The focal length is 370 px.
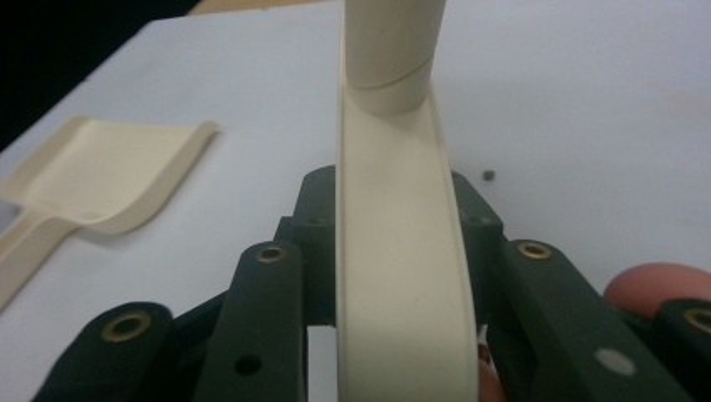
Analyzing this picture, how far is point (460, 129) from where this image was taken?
0.20 m

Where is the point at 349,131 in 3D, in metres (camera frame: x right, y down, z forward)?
(-0.001, -0.017, 0.091)

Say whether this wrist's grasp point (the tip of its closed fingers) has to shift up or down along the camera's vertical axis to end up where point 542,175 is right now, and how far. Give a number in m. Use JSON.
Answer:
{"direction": "up", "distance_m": 0.019}

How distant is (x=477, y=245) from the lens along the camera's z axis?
0.262 ft

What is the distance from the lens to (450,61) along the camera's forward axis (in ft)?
0.79

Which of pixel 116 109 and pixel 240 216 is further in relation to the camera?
pixel 116 109

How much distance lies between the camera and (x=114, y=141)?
0.31 metres

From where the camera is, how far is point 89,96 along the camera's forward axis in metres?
0.39

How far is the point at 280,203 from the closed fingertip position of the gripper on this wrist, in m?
0.11

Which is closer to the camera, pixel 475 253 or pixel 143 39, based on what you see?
pixel 475 253

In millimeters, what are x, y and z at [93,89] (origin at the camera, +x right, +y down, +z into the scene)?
(-290, -123, 400)

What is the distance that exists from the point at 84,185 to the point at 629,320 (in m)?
0.34

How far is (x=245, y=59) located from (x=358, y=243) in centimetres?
31.2

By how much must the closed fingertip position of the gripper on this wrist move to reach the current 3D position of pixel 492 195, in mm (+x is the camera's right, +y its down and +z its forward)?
(56, -9, 59)

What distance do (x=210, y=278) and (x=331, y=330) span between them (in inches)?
3.09

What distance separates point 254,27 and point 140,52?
16.0cm

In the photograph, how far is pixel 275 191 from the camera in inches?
8.55

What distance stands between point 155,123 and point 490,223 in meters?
0.32

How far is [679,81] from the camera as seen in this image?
0.18m

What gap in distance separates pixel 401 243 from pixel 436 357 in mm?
22

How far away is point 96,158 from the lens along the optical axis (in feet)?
1.00

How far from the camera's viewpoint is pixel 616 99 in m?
0.18

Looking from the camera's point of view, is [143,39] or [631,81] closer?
[631,81]

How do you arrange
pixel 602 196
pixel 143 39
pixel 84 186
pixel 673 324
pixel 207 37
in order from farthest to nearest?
pixel 143 39
pixel 207 37
pixel 84 186
pixel 602 196
pixel 673 324

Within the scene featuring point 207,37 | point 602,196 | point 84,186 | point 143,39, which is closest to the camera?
point 602,196

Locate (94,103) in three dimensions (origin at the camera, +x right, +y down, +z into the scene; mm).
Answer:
(-272, -102, 379)

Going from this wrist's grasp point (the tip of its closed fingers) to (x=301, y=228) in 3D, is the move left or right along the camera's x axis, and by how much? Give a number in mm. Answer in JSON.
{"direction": "left", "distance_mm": 21}
